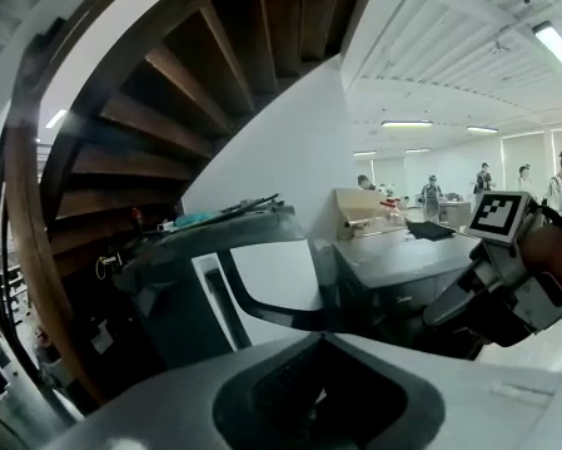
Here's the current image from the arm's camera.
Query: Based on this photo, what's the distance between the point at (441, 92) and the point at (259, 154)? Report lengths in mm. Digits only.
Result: 3173
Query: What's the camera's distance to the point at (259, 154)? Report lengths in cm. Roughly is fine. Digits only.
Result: 174
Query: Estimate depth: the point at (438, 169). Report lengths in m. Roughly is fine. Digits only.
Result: 3.97
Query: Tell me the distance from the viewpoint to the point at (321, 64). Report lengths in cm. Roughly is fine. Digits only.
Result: 149
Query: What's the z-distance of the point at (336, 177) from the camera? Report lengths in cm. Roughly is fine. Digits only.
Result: 179
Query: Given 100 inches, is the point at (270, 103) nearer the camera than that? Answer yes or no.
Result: Yes
